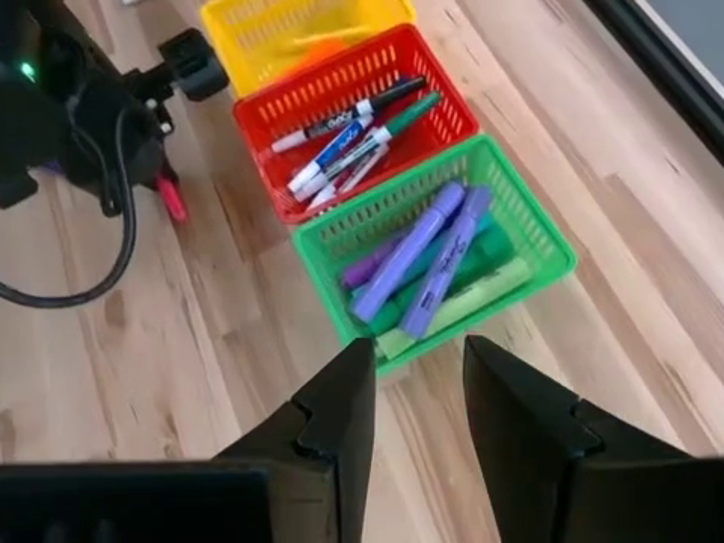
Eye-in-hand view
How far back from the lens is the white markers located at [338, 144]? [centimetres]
38.5
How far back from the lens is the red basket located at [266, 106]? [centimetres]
37.8
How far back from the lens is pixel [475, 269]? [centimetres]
34.4
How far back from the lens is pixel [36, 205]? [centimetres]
43.9
